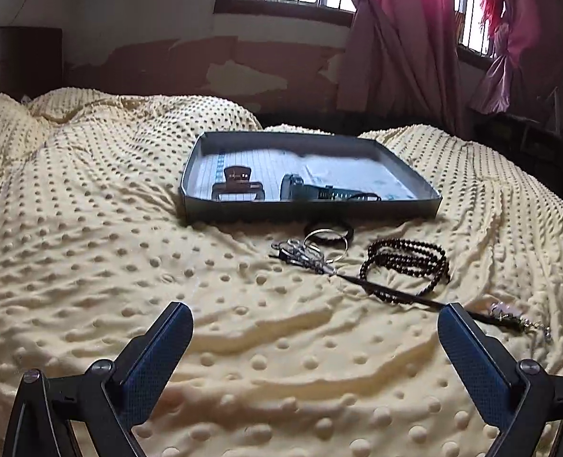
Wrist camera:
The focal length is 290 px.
Comparing how far the point at <377, 65> and the point at <147, 249> are from the camera, the farther is the point at <377, 65>.
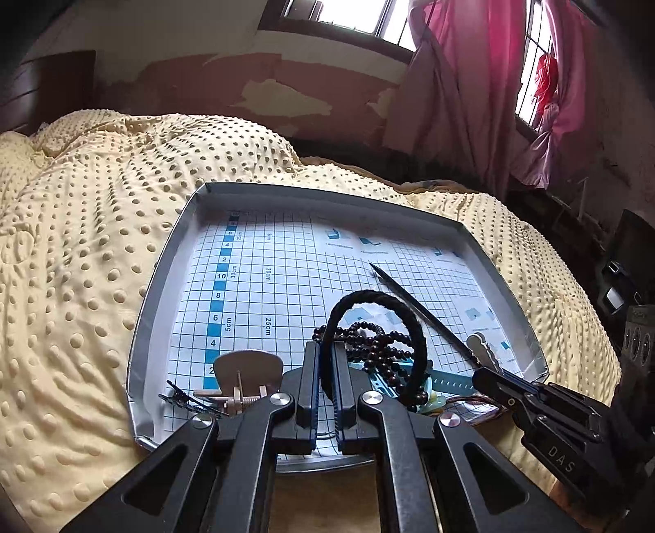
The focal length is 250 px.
Comparing how far the point at <351, 432> and the point at <244, 404> are from the camera, the farther is the point at <244, 404>.
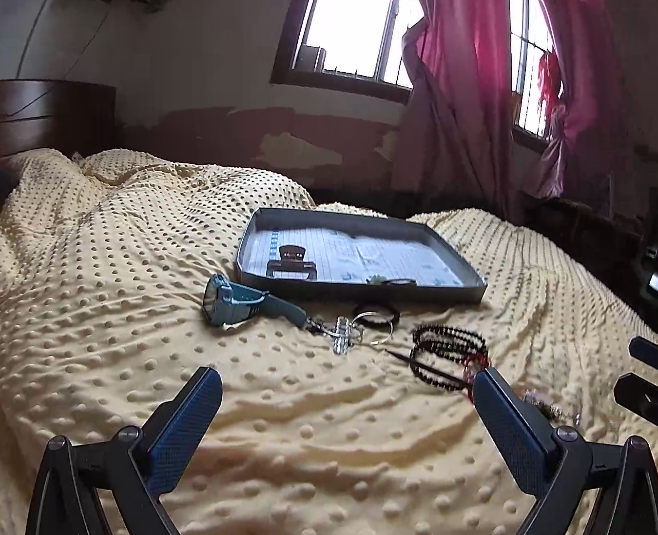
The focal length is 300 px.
Comparing how far the point at <211, 362> and the point at <319, 458> are from the camera, the farther is the point at <211, 362>.
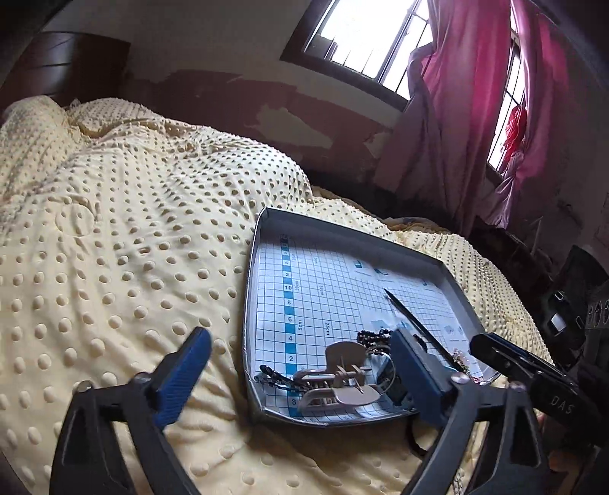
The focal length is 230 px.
Comparing how far the point at <443, 381> and the point at <289, 257> are from the camera, the farther is the point at <289, 257>.
